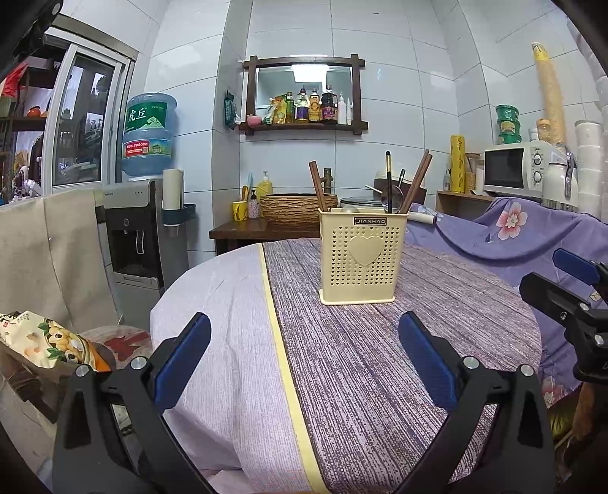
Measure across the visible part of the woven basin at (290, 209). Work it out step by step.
Actual span: about 14.2 cm
Edges: (289, 193), (289, 225)
Span in pixels = 225 - 193 = 32 px
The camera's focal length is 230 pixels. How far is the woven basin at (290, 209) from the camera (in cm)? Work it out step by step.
Depth = focal length * actual span / span in pixels = 230 * 14.2 / 32 = 102.1 cm
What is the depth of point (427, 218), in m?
0.875
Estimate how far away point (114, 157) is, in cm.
83.1
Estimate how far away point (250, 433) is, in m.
0.148
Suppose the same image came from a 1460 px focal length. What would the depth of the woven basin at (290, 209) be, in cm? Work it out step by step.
Depth = focal length * actual span / span in pixels = 1460 * 14.2 / 32 = 647.9 cm
